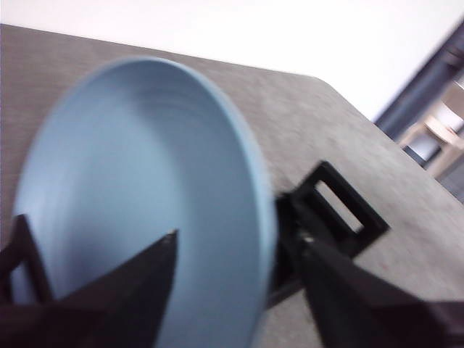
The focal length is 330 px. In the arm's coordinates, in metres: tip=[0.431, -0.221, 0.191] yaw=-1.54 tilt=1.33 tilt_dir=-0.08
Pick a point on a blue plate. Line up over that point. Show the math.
Blue plate: at (131, 196)
Going straight down, the gripper lands at: (190, 314)
Gap right in the picture ≈ -0.048 m
Gap up in the picture ≈ 0.073 m
Picture right, in the arm's axes = (cos(yaw), sin(yaw)) = (cos(-1.54), sin(-1.54)) = (0.031, -1.000)
Picture up, in the arm's axes = (-sin(yaw), cos(yaw)) = (1.000, 0.031)
Move = gap right * picture right + gap up * picture up = -0.048 * (0.031, -1.000) + 0.073 * (1.000, 0.031) = (0.072, 0.050) m
New position = tip + move = (0.431, -0.221) + (0.072, 0.050) = (0.503, -0.171) m
Length of the move = sqrt(0.072^2 + 0.050^2) = 0.088 m
Lined up before moving (within 0.02 m)? 0.088 >= 0.02, so no
